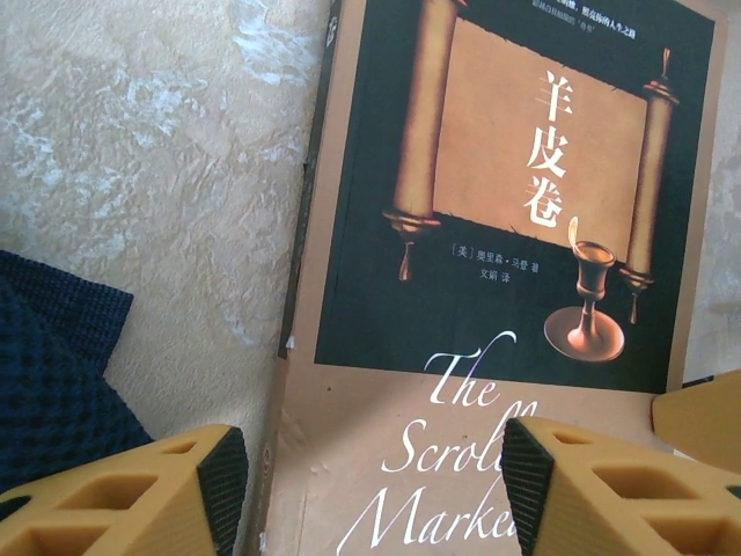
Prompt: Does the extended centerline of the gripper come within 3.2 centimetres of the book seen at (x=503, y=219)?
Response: no

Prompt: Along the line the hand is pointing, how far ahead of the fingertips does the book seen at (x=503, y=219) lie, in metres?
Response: 0.063

